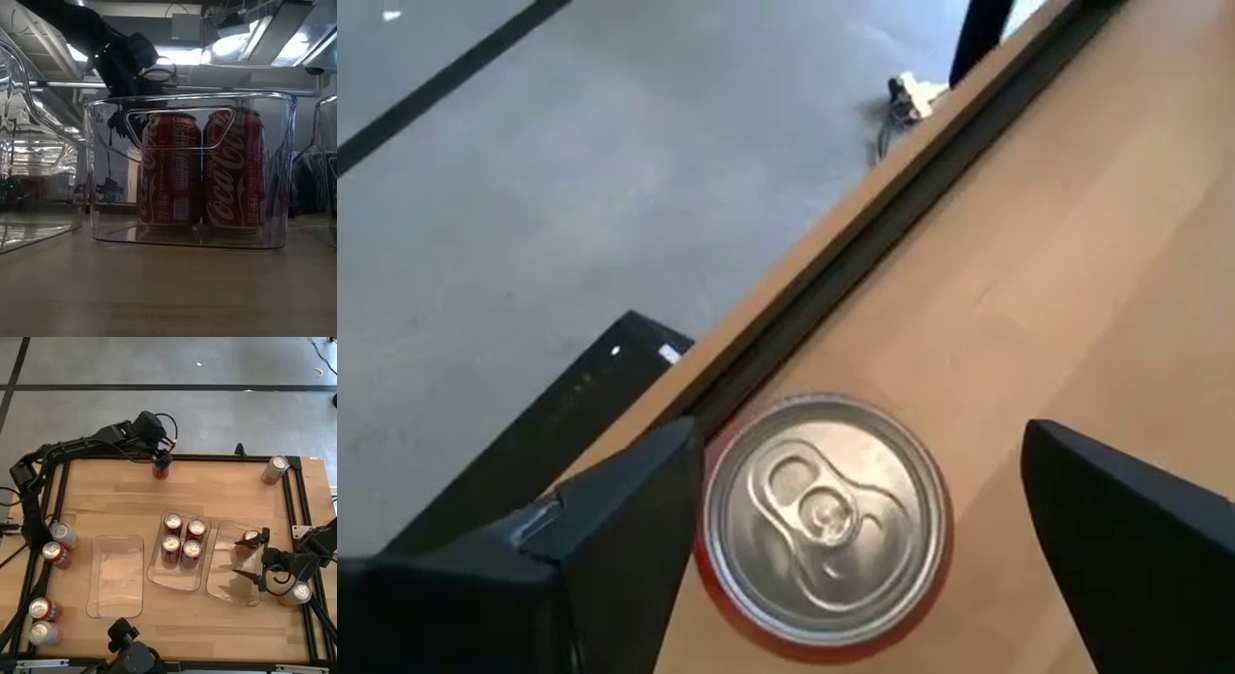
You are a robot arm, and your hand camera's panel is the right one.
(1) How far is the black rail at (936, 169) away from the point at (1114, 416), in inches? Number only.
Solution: 5.4
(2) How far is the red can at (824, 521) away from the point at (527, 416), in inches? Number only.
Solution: 23.9
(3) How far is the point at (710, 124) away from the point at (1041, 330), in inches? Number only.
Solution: 43.4
